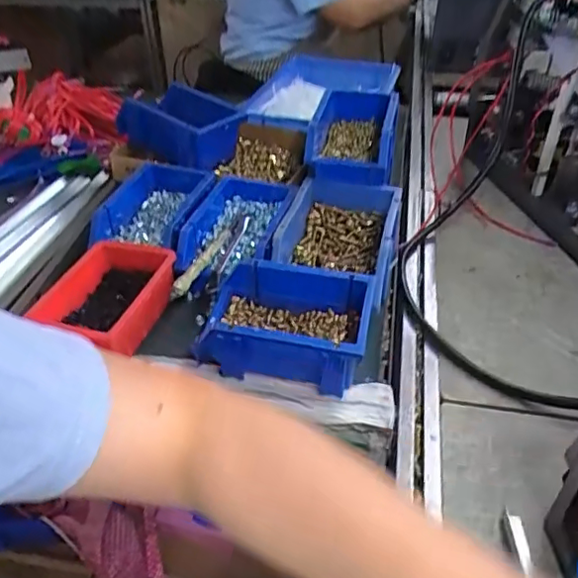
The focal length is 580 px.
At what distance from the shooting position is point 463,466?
516mm

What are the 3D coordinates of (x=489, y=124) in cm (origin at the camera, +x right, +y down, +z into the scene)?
(31.2, -25.6, 89.6)

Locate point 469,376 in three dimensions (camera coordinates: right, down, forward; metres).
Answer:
(0.185, 0.090, 0.592)

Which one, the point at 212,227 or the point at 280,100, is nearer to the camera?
the point at 212,227

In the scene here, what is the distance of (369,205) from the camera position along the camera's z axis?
0.701 m

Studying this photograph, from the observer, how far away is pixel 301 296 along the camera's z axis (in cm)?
58.0

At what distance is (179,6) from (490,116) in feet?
4.185

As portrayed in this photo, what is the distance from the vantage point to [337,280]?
56.1cm

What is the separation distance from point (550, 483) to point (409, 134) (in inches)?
31.24

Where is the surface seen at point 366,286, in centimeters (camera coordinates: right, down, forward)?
(7.5, -0.2, 55.2)

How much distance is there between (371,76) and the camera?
0.991 meters

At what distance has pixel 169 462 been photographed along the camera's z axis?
11.24 inches

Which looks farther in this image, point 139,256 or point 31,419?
point 139,256

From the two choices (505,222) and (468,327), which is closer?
(468,327)

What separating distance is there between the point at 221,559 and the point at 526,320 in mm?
510

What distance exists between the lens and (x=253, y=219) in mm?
716

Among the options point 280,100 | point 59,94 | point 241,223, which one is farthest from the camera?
point 280,100

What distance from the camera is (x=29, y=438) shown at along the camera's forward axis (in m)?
0.239

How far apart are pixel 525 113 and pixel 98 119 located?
683mm

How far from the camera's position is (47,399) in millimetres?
248

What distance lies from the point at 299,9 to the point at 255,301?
983 millimetres

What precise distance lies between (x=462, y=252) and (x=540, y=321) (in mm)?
149

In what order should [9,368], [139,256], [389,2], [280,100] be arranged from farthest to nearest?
[389,2], [280,100], [139,256], [9,368]
